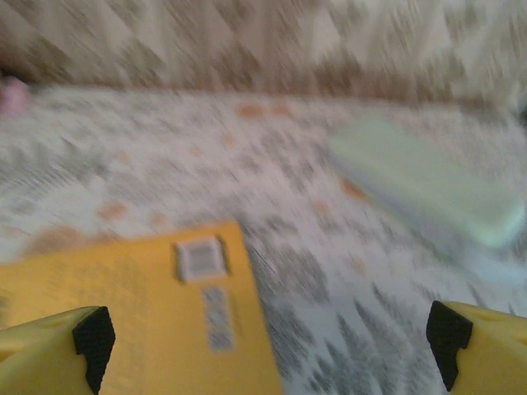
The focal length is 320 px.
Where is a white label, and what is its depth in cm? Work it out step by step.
Position in the image: (201, 257)
Opposite edges: (178, 263), (224, 254)
Apparent size = √((224 − 178)² + (263 − 254)²) = 47 px
Real size ≈ 3.4 cm
Distance from the camera = focal length × real size ÷ apparent size = 320 × 3.4 ÷ 47 = 23.1 cm
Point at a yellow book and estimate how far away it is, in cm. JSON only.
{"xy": [123, 329], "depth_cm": 20.1}
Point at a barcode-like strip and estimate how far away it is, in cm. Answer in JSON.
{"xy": [218, 319], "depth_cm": 20.6}
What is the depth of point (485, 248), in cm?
22.8
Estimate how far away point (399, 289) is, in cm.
23.9
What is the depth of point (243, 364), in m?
0.186
